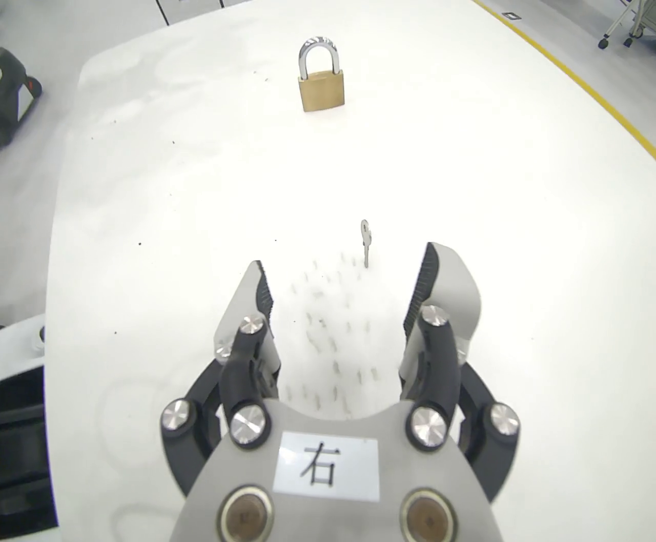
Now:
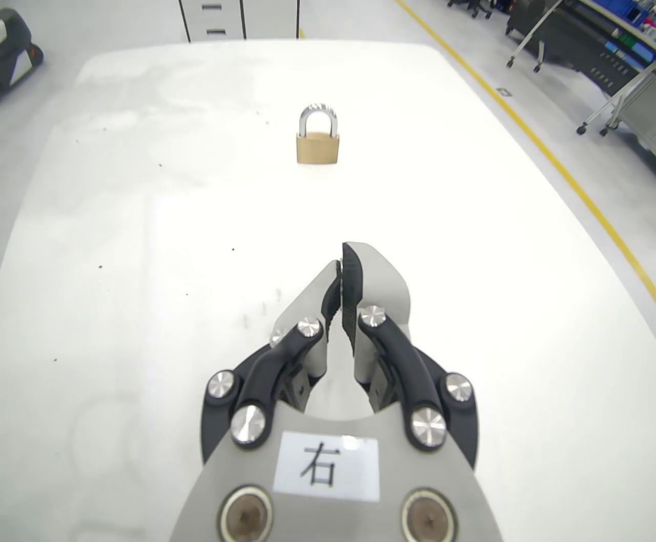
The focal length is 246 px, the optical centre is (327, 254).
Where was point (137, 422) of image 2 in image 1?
hidden
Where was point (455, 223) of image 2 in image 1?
[481, 140]
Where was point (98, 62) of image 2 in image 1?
[93, 64]
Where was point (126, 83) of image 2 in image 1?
[124, 75]
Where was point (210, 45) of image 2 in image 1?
[193, 20]
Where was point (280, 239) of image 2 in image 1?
[301, 187]
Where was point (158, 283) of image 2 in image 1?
[194, 247]
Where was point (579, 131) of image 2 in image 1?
[601, 45]
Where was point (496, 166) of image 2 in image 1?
[517, 76]
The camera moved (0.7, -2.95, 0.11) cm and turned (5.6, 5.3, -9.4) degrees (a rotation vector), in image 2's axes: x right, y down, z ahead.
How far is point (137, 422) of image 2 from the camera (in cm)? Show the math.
Same point in image 1: hidden, so can't triangulate
Estimated depth ≈ 14.4 cm
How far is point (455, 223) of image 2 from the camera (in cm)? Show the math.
Same point in image 1: (481, 140)
Lens distortion: small
Without the rotation = (481, 140) rotated by (-5.6, -5.3, 9.4) degrees = (460, 195)
Shift in y = 195 − 223 = -28 px
Pixels from centre = 195 − 254 = -59 px
Depth = (focal length × move down − pixels from centre × move ahead) / shift = (246 × (-2.95) − (-59) × 0.11) / (-28) = (-725.7 − (-6.49)) / (-28) = -719.21 / (-28) = 25.7 cm
